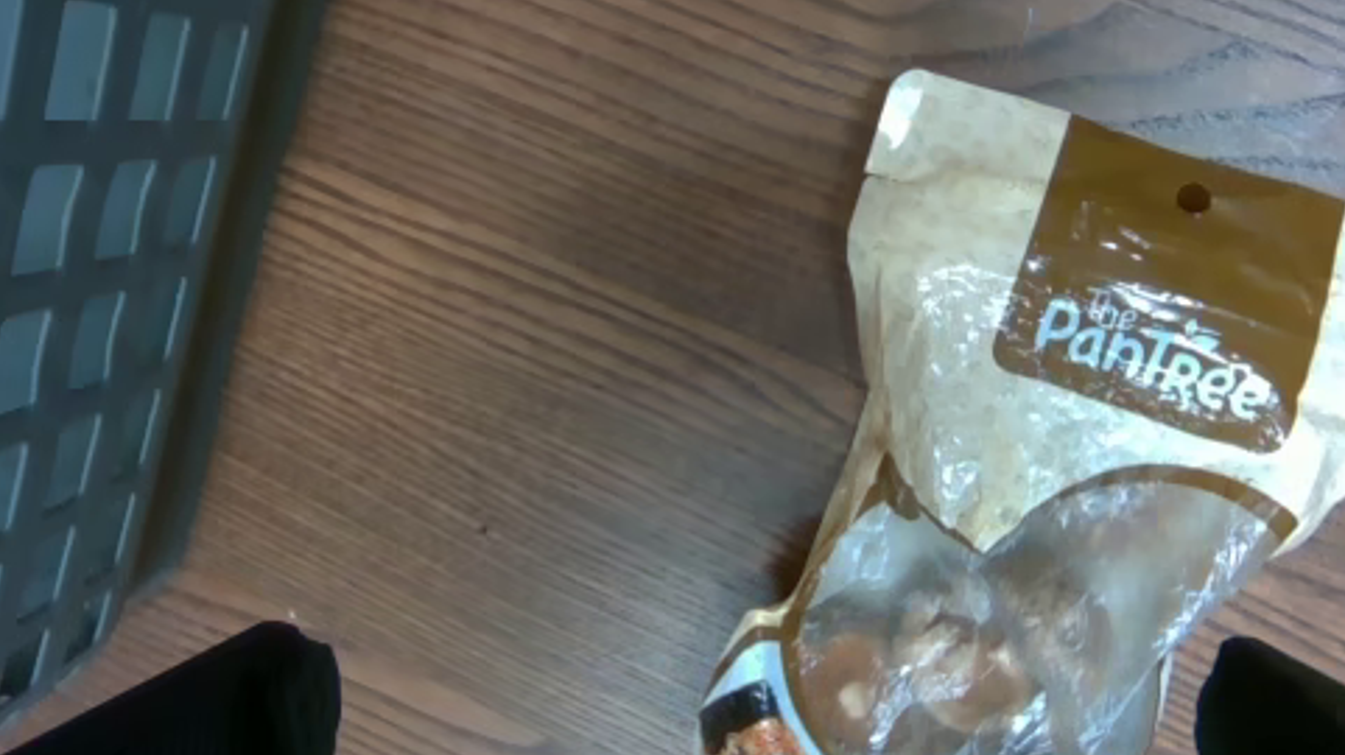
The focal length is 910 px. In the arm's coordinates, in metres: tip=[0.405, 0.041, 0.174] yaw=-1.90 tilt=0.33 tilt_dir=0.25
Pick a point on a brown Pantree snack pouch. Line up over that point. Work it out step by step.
Brown Pantree snack pouch: pixel (1167, 339)
Spot straight below the gripper: (864, 382)
Offset right in the image ~ 0.072 m
Offset up in the image ~ 0.017 m
Image right, in the arm's axes = (cos(yaw), sin(yaw)) = (cos(-1.90), sin(-1.90)) = (-0.323, -0.946)
Image up, in the arm's axes = (-sin(yaw), cos(yaw)) = (0.946, -0.323)
Move = offset right * image right + offset up * image up = 0.072 * (-0.323, -0.946) + 0.017 * (0.946, -0.323) = (-0.007, -0.074) m
New position = tip + move = (0.405, 0.041) + (-0.007, -0.074) = (0.398, -0.033) m
Length of the move = sqrt((-0.007)**2 + (-0.074)**2) = 0.074 m
Lined up before the move (within 0.02 m)? 0.074 >= 0.02, so no
